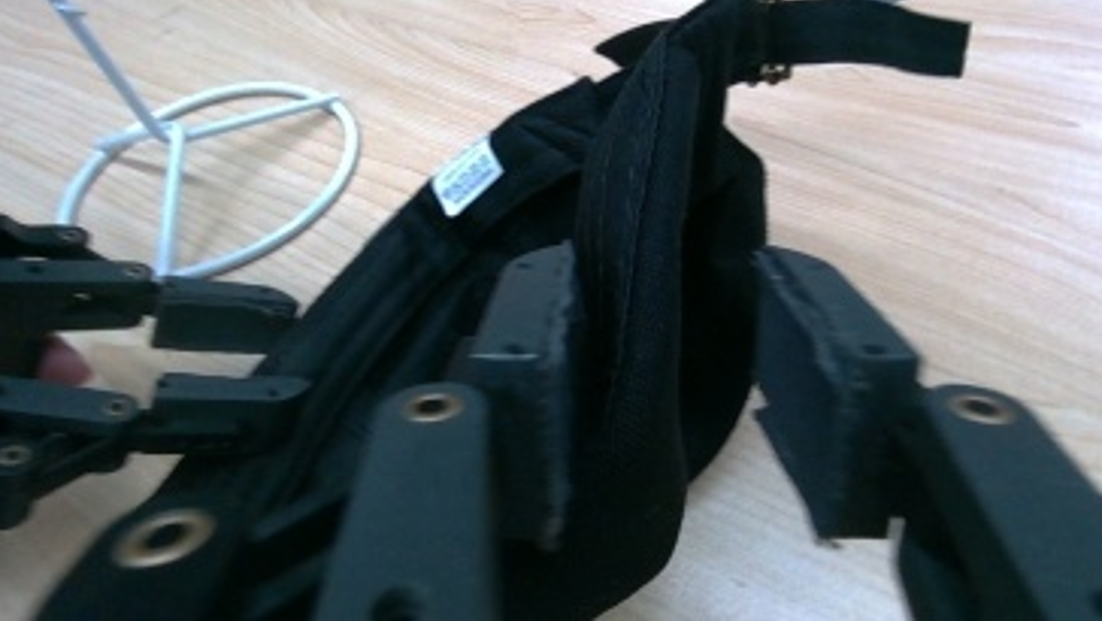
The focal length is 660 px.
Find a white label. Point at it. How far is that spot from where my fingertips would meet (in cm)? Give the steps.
Where the fingertips would meet: pixel (659, 295), depth ≈ 11.2 cm
White label: pixel (464, 180), depth ≈ 23.5 cm
Ahead = object depth − fingertip depth = 23.5 − 11.2 = 12.3 cm
Right of the fingertips ≈ -6.0 cm
Down from the fingertips ≈ -3.4 cm
Straight-line distance = √(ahead² + right² + down²) = √(12.3² + (-6.0)² + (-3.4)²) = 14.1 cm
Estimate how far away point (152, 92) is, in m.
0.367
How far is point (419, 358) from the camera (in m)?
0.220
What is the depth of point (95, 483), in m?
0.216
